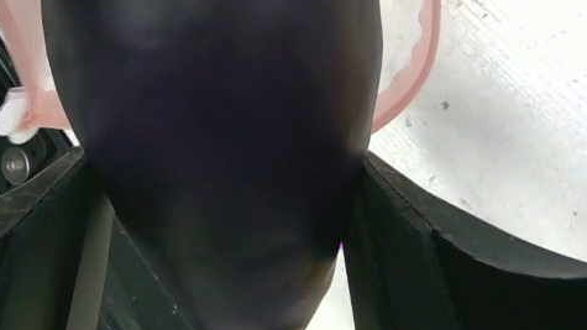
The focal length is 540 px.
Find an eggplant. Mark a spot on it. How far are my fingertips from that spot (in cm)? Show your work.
Where the fingertips would meet: pixel (227, 154), depth ≈ 14.9 cm
Eggplant: pixel (210, 11), depth ≈ 9.5 cm
Forward = object depth − fingertip depth = 9.5 − 14.9 = -5.4 cm
Right of the fingertips ≈ -0.2 cm
Down from the fingertips ≈ -3.2 cm
Distance = √(forward² + right² + down²) = √((-5.4)² + (-0.2)² + (-3.2)²) = 6.3 cm
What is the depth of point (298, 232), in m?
0.118
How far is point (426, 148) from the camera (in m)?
0.299
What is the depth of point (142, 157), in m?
0.108
